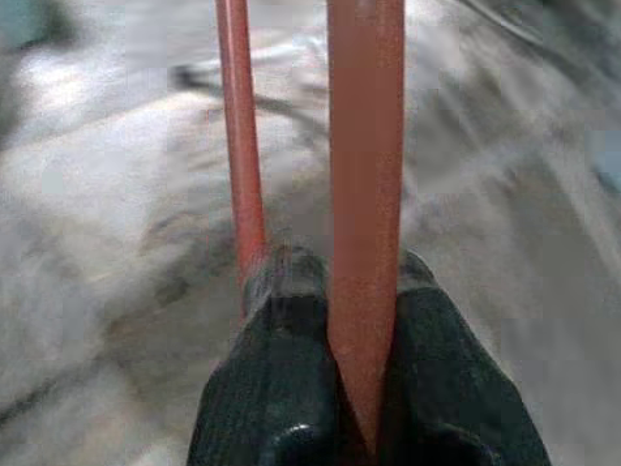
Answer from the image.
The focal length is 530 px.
Operator: What's the depth to the point at (45, 75)? Use cm. Round it. Just the number.
Robot: 83
Operator: Report the depth value at the point at (376, 420). Use cm. Round it. Just the number.
Robot: 7
Operator: Distance, the point at (388, 453) to the point at (22, 400)? Use cm. Round it. Just the number.
Robot: 77
Operator: Between the point at (452, 366) and the point at (97, 212), how far is it? Use cm. Round it. Just the number.
Robot: 82
Operator: Would the point at (97, 212) be more than 40 cm from the camera in this shot? (yes/no)
Robot: yes
Operator: What's the depth of the point at (388, 453) in this frame? Use cm. Round it. Just the number.
Robot: 6
Operator: please estimate depth for the point at (22, 400)
Use cm. Round it. Just the number.
Robot: 69
Operator: Depth of the point at (452, 366) from the viewer? Use cm. Round it. Just the number.
Robot: 6
